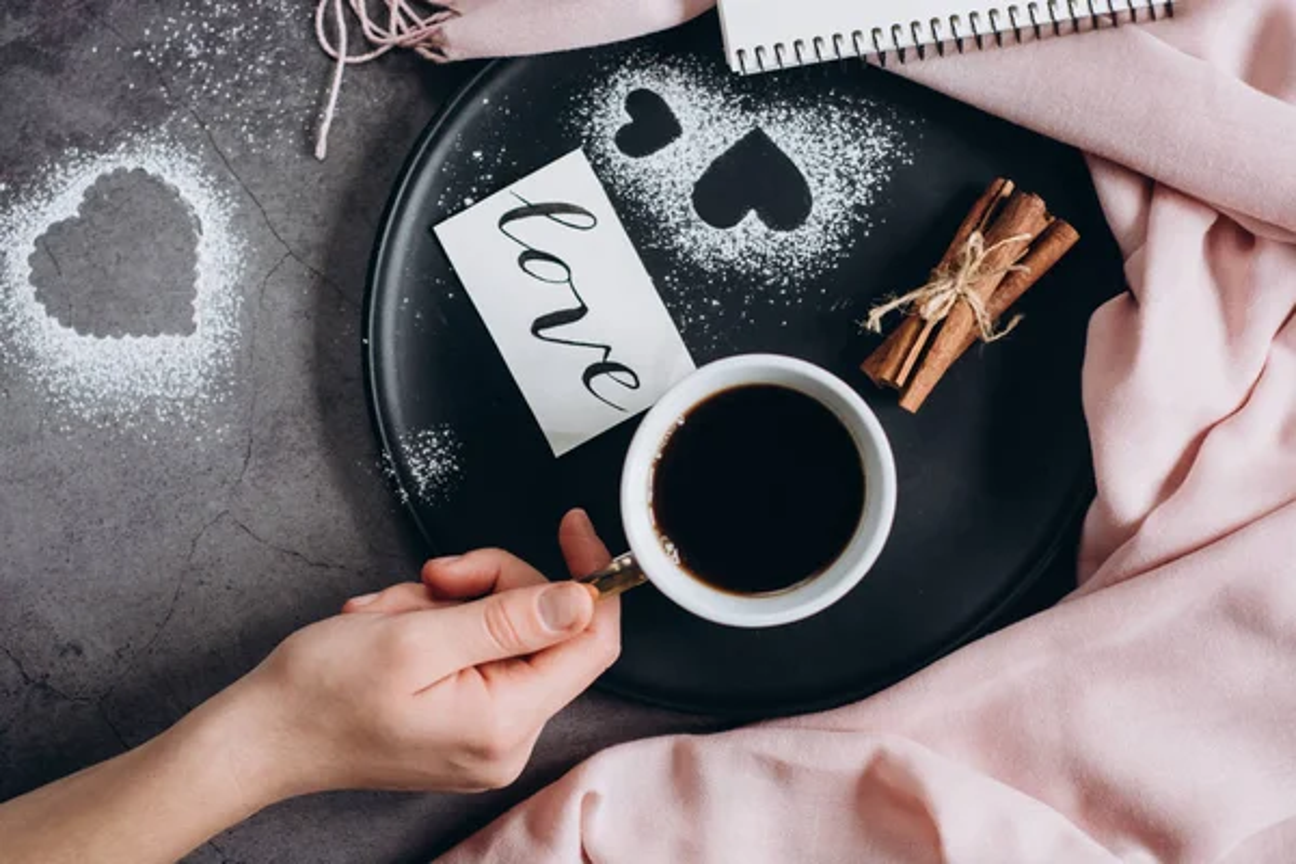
Query: What's the distance from my viewpoint to the white coffee cup at (x=752, y=603)? Use inches.
Result: 21.6 inches.
Query: How far from the cinnamon stick bundle at (x=975, y=288) is the cinnamon stick at (x=962, y=316)? Use inches.
Result: 0.4 inches.
Query: distance from camera to the cinnamon stick at (x=962, y=316)? Use inches.
Result: 22.6 inches.
Query: Can you measure the twine bow at (x=955, y=290) to the black round tray at (x=949, y=452)? Use inches.
Result: 2.2 inches.
Query: How far is the twine bow at (x=955, y=290) from me, looking through this camera? Use inches.
Result: 22.4 inches.
